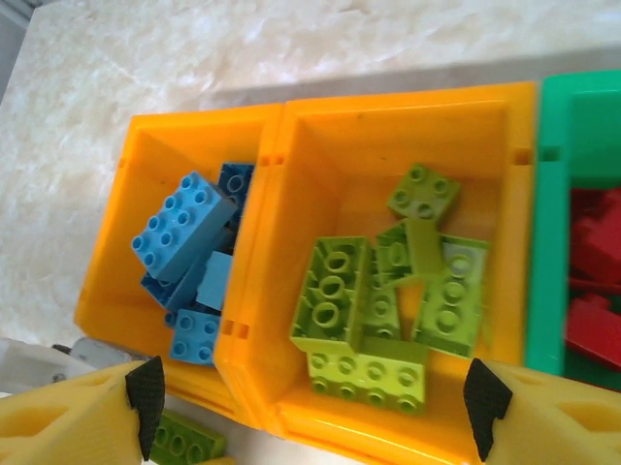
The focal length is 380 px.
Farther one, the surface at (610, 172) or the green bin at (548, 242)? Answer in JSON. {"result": "surface at (610, 172)"}
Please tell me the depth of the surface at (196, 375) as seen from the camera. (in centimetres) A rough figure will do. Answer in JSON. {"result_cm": 23}
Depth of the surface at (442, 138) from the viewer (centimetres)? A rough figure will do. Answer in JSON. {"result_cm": 19}
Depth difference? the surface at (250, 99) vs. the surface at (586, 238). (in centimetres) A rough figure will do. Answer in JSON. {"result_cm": 17}
